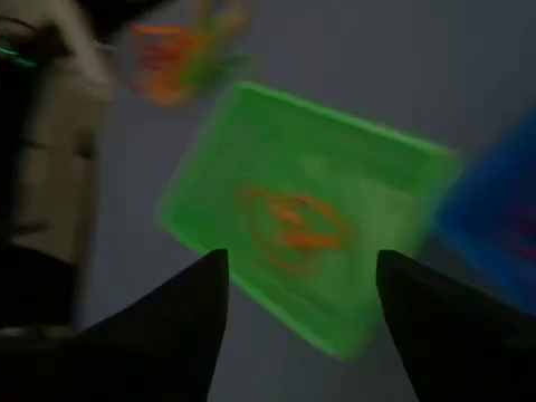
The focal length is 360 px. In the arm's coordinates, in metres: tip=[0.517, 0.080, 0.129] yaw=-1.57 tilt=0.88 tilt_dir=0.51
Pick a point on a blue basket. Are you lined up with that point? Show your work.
Blue basket: at (533, 213)
Where the gripper would land if lowered straight down: (399, 305)
Error right in the picture ≈ 0.074 m
Error up in the picture ≈ 0.042 m
Picture right, in the arm's axes = (cos(yaw), sin(yaw)) = (cos(-1.57), sin(-1.57)) = (0.001, -1.000)
Picture up, in the arm's axes = (-sin(yaw), cos(yaw)) = (1.000, 0.001)
Move = error right × picture right + error up × picture up = 0.074 × (0.001, -1.000) + 0.042 × (1.000, 0.001) = (0.042, -0.074) m
Target = tip + move = (0.517, 0.080) + (0.042, -0.074) = (0.559, 0.006) m
Distance to move = √(0.042² + (-0.074)²) = 0.085 m
Lined up (within 0.02 m)? 0.085 ≥ 0.02, so no
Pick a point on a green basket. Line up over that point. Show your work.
Green basket: at (307, 189)
Where the gripper would land if lowered straight down: (399, 305)
Error right in the picture ≈ -0.053 m
Error up in the picture ≈ 0.082 m
Picture right, in the arm's axes = (cos(yaw), sin(yaw)) = (cos(-1.57), sin(-1.57)) = (0.001, -1.000)
Picture up, in the arm's axes = (-sin(yaw), cos(yaw)) = (1.000, 0.001)
Move = error right × picture right + error up × picture up = -0.053 × (0.001, -1.000) + 0.082 × (1.000, 0.001) = (0.082, 0.053) m
Target = tip + move = (0.517, 0.080) + (0.082, 0.053) = (0.599, 0.133) m
Distance to move = √(0.082² + 0.053²) = 0.098 m
Lined up before moving (within 0.02 m)? 0.098 ≥ 0.02, so no
